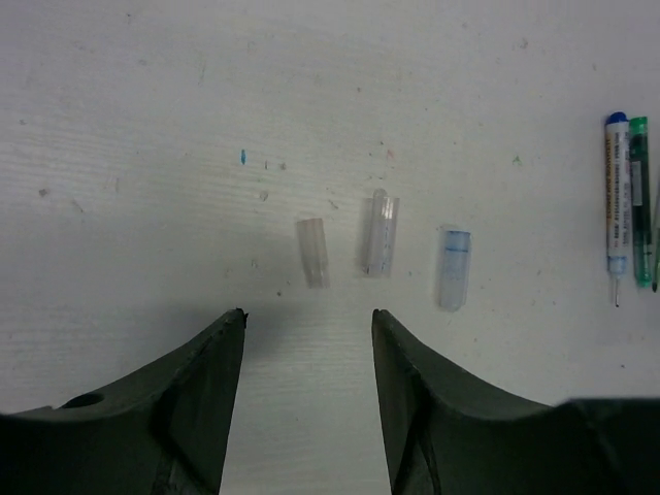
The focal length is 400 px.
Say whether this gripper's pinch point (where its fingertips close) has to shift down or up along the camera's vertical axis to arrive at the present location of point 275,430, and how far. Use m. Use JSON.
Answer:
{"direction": "down", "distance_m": 0.061}

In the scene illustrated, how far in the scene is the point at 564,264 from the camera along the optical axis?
0.826 feet

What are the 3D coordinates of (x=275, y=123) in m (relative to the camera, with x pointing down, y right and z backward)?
(-0.058, -0.027, -0.182)

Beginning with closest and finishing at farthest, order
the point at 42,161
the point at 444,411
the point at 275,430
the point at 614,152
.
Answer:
the point at 444,411
the point at 42,161
the point at 275,430
the point at 614,152

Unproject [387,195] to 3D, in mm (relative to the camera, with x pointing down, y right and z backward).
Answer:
(-28, 26, -204)

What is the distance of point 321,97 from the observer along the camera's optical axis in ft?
0.620

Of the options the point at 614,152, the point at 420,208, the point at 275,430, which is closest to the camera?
the point at 275,430

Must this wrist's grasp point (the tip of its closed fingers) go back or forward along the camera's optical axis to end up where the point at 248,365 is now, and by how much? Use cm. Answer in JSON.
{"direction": "forward", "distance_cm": 3.5}

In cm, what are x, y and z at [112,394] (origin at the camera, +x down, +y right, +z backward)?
(2.8, -4.4, -7.8)

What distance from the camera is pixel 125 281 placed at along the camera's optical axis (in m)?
0.163

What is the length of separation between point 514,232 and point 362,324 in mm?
108

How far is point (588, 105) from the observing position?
25.2cm

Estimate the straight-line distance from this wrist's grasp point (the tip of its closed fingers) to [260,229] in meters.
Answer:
0.055

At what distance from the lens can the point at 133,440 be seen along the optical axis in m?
0.062

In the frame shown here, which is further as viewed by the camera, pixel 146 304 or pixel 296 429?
pixel 296 429

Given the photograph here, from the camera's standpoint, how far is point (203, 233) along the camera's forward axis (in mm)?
173

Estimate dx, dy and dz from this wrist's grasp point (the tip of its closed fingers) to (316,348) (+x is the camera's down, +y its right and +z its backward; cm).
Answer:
(2.3, -0.2, -4.6)

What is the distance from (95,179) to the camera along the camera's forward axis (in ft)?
0.517

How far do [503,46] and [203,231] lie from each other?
0.635 feet

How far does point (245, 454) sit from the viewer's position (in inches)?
7.28

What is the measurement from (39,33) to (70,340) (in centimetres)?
11.7

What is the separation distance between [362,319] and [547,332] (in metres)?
0.128

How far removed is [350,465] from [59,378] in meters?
0.139

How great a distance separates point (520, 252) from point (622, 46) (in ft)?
0.515

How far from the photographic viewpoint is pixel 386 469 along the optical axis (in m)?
0.212

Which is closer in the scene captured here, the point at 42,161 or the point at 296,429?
the point at 42,161

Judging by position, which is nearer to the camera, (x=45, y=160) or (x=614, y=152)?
(x=45, y=160)
